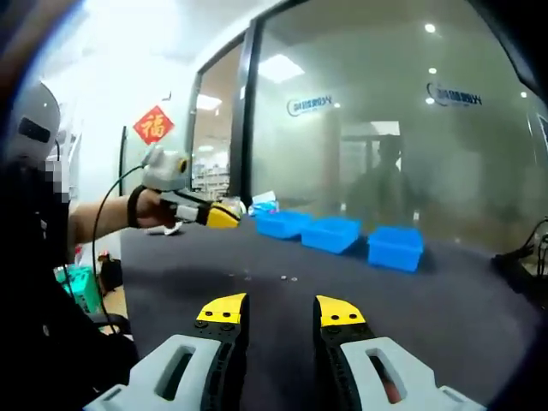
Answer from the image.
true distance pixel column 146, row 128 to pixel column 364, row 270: 195 centimeters
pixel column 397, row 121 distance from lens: 49 centimeters
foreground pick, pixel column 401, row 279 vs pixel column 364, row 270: pixel column 401, row 279
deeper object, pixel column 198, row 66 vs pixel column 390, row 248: pixel column 198, row 66
